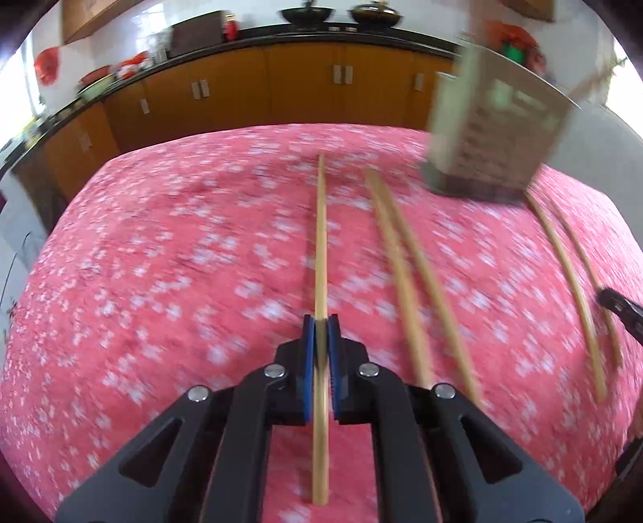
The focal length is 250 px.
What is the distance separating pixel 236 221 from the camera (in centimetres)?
17.5

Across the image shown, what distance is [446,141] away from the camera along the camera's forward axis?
166 mm

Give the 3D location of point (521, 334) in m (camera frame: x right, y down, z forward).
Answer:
(0.133, 0.047, 0.118)

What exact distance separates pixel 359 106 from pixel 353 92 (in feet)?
0.30

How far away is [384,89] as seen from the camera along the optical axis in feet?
3.37

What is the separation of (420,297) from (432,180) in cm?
12.2

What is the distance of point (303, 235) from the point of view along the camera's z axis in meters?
0.17

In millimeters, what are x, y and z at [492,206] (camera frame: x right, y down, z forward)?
(169, -55, 196)

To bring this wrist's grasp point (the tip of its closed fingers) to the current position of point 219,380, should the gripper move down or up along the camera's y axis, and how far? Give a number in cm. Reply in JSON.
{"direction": "down", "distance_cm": 2.5}

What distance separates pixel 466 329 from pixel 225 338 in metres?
0.14

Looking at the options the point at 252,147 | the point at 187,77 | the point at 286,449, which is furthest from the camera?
the point at 187,77

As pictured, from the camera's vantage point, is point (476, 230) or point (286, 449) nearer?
point (286, 449)

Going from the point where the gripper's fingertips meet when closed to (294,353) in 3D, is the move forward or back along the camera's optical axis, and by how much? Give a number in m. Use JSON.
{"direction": "back", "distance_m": 0.043}

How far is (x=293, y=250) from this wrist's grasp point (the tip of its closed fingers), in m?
0.05

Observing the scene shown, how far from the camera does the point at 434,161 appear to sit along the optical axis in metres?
0.20

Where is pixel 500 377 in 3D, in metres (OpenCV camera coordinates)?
(0.105, 0.066, 0.104)

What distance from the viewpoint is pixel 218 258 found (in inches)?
6.08

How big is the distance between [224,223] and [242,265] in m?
0.04

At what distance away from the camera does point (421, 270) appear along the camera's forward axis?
0.15m

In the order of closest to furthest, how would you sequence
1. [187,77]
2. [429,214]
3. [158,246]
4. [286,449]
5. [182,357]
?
[286,449]
[182,357]
[158,246]
[429,214]
[187,77]

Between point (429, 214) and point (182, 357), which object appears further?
point (429, 214)

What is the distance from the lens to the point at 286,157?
0.757ft

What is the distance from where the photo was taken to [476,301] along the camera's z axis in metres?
0.14

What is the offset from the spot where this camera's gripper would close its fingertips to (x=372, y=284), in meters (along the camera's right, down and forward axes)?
(0.031, -0.022, 0.014)

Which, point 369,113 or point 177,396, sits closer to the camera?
point 177,396

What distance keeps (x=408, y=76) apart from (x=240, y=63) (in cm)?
85.4

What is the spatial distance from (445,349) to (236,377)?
0.11m
